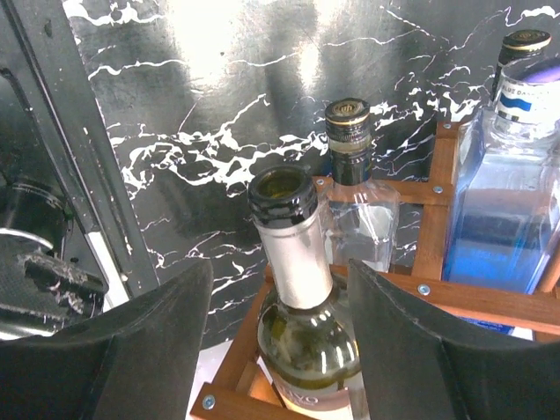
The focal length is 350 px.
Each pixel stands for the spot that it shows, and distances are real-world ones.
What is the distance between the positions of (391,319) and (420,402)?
0.019 meters

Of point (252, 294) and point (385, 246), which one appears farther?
point (252, 294)

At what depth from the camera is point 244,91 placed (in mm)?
268

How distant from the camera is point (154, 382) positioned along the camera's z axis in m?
0.079

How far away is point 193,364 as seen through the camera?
0.369ft

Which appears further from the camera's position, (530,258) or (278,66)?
(278,66)

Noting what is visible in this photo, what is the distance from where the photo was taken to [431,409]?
0.215 feet

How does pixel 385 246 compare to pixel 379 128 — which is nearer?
pixel 385 246

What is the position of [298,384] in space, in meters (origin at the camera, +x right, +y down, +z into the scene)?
(0.011, 0.098, 0.192)

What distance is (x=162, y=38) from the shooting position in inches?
8.89

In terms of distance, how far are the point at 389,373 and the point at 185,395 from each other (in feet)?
0.200

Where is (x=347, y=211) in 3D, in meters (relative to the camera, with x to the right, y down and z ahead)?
(0.050, 0.001, 0.259)

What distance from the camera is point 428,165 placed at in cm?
40.5

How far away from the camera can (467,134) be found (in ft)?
0.752

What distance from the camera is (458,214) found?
22.2cm

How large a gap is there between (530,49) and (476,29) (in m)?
0.097

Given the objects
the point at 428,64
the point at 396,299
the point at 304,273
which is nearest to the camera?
the point at 396,299

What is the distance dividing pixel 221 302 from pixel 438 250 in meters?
0.248

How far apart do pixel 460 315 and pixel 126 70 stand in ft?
0.881

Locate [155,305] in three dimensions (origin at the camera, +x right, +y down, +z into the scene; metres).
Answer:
(-0.032, 0.024, 0.087)

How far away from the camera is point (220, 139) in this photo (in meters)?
0.283

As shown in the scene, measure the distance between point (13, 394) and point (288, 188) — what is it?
4.24 inches

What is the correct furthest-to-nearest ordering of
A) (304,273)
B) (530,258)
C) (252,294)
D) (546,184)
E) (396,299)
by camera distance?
1. (252,294)
2. (530,258)
3. (546,184)
4. (304,273)
5. (396,299)
